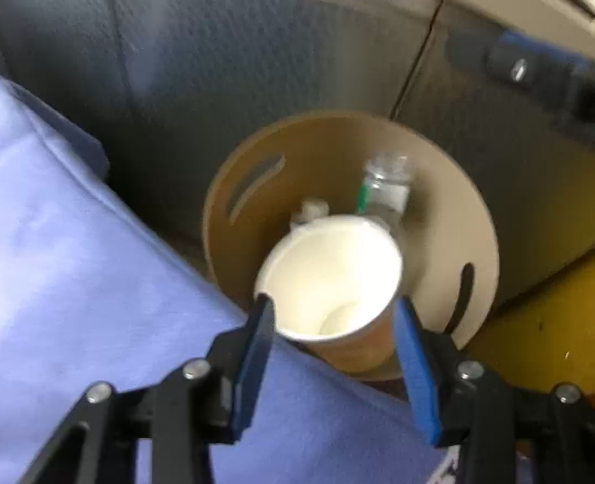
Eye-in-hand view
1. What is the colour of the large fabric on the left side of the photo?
The fabric is a light blue with a slight purple tint.
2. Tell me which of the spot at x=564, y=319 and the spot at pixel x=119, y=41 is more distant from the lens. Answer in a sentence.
Between the spot at x=564, y=319 and the spot at pixel x=119, y=41, the object deeper in the scene is the spot at x=564, y=319.
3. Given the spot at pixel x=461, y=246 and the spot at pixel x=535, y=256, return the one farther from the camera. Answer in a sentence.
Looking at the spot at pixel x=461, y=246 and the spot at pixel x=535, y=256, the one further back is the spot at pixel x=535, y=256.
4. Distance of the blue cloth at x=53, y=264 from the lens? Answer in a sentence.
The blue cloth at x=53, y=264 appears at a camera distance of 0.138m.
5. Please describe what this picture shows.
The picture shows a gripper above a round tan bin that holds a pale cup and a clear bottle-like item, with light blue fabric lying in front of it.
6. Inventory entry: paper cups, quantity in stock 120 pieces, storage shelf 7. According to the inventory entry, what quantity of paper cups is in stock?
120 pieces
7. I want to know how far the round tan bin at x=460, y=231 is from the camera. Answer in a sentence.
The z-distance from the camera to the round tan bin at x=460, y=231 is 0.252m.
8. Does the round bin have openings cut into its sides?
Yes, it does.
